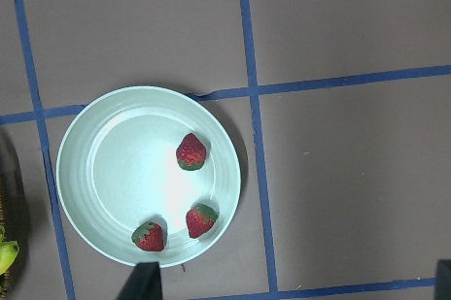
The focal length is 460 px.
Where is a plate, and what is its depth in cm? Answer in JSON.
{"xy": [121, 179], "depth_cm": 50.3}
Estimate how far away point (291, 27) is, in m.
0.48
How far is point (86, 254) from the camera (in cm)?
52.6
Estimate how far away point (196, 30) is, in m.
0.48
